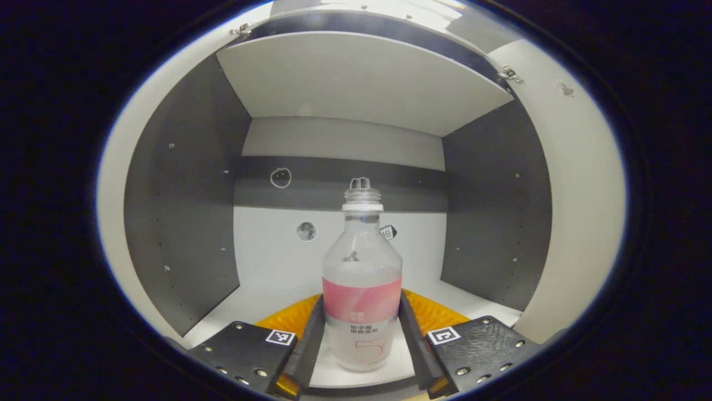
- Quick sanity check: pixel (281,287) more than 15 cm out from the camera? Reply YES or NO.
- YES
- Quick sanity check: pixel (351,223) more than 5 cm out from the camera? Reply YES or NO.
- YES
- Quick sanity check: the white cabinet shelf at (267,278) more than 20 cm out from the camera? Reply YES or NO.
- YES
